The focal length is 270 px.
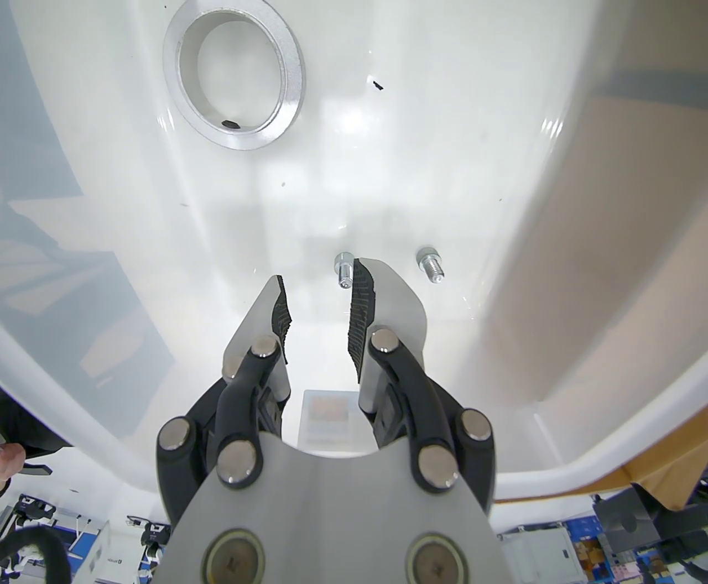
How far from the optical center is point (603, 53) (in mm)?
87

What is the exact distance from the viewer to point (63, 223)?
5.65 inches

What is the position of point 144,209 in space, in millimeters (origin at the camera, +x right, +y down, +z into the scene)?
(-103, -39, 139)

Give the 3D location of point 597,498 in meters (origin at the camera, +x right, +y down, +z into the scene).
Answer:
(3.547, 2.923, 3.175)

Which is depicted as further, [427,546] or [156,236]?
[156,236]

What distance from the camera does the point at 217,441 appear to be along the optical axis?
0.205 ft

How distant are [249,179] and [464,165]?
103mm

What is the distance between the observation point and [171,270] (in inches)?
6.40

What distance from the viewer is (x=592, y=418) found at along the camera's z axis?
98mm

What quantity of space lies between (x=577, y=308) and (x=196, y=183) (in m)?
0.18

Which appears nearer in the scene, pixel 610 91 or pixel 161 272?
pixel 610 91

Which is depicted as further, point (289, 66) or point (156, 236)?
point (156, 236)

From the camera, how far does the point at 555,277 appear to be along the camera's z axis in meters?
0.12

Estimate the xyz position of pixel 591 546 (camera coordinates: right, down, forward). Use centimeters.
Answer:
(408.0, 421.0, 359.1)

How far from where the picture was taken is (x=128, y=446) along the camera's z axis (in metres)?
0.10

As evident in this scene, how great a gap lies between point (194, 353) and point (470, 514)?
0.711 ft

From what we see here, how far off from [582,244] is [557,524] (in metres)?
6.69

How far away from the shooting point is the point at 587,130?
0.10 metres

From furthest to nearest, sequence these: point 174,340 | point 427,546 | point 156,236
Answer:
point 174,340 → point 156,236 → point 427,546

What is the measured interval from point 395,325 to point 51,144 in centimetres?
17.8

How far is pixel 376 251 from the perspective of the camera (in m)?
0.15

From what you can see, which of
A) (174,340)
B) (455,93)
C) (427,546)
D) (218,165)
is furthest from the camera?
(174,340)

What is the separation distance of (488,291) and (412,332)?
9.8 centimetres
